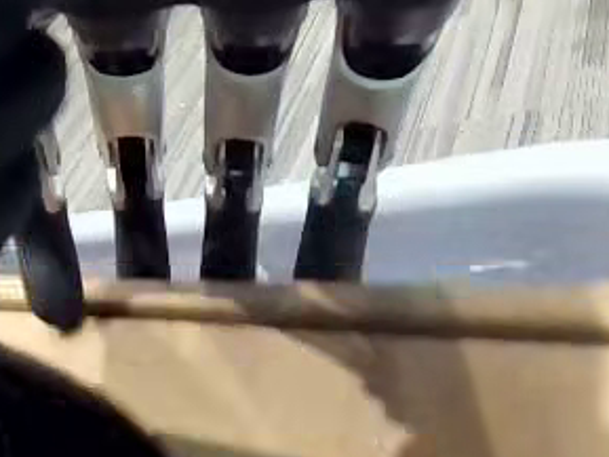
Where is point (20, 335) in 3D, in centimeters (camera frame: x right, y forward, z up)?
(-6.4, 14.1, -2.4)

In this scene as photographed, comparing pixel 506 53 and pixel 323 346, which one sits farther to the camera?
pixel 506 53

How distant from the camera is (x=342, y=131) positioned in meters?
0.14

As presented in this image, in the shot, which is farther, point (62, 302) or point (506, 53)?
point (506, 53)

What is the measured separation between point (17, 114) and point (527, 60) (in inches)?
43.57

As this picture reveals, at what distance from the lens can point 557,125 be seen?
0.98 m

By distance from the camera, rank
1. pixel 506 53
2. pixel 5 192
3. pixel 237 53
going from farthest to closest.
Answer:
pixel 506 53
pixel 237 53
pixel 5 192

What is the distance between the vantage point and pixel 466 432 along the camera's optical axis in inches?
4.47

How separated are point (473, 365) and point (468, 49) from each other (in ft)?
3.60

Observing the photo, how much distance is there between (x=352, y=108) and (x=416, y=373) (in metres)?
0.05

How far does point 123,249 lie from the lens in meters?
0.16

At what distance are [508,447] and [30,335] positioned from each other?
0.10 metres

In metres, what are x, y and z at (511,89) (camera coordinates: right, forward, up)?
(0.272, 1.060, 0.187)

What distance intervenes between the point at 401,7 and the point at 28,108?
6.0cm

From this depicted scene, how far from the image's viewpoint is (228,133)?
0.460 ft

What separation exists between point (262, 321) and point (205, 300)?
1.4 centimetres

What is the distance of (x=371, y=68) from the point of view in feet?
0.40

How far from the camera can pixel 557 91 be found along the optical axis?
3.368 feet

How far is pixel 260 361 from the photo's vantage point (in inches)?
5.00

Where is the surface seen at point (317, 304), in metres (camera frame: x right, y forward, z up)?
(0.002, 0.131, -0.015)

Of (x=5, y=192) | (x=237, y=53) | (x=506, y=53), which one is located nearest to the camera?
(x=5, y=192)

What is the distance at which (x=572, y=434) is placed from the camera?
112 millimetres

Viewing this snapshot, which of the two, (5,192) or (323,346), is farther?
(323,346)
